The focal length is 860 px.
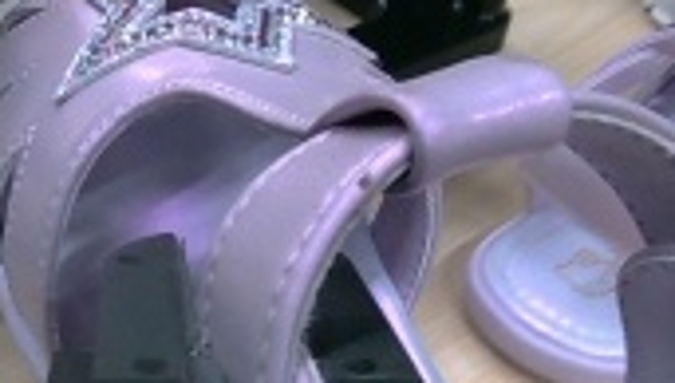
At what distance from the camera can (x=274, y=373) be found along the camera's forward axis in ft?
0.257

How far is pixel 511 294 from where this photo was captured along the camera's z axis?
9.13 inches

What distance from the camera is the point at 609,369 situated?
0.222 metres

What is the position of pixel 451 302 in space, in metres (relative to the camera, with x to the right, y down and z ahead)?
(0.030, 0.031, 0.248)

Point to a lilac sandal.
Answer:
(226, 175)

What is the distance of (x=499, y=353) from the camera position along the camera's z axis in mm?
237

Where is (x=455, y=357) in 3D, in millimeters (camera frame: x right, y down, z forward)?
(30, 43, 233)

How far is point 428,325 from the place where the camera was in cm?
23.9

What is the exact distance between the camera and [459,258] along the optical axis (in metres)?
0.261

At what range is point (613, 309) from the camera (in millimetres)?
233

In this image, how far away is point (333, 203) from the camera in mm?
79
